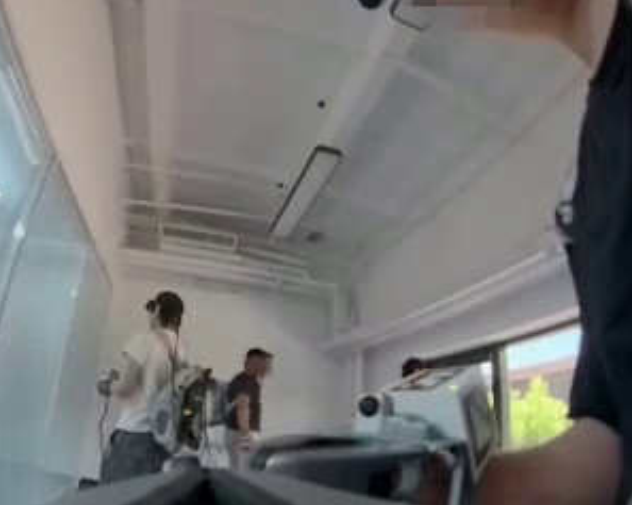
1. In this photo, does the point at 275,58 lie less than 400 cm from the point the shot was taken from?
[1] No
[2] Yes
2
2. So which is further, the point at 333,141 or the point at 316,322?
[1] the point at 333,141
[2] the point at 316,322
2
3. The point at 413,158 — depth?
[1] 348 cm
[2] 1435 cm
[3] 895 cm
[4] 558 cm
1
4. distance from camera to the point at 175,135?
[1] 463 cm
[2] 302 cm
2
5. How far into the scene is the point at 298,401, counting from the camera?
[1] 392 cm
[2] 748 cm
1
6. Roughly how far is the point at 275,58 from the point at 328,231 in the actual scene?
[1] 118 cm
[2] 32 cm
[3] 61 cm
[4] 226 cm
4
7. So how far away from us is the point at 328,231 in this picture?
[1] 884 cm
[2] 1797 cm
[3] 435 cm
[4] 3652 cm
3
